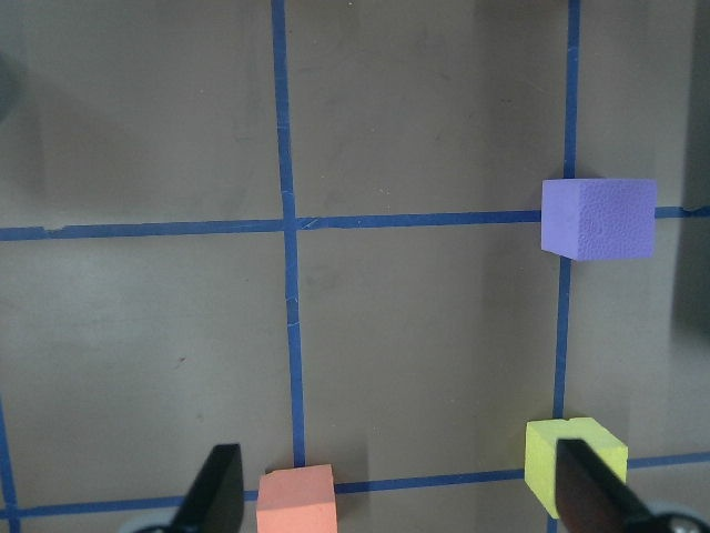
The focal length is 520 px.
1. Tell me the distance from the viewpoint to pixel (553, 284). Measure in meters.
0.453 meters.
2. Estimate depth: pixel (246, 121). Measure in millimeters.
405 millimeters.
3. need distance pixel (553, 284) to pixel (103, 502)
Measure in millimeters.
434 millimeters.
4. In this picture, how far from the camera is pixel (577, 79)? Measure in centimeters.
42.5 centimeters.
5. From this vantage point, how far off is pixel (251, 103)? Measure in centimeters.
40.3 centimeters.
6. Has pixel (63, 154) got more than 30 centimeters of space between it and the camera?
Yes.
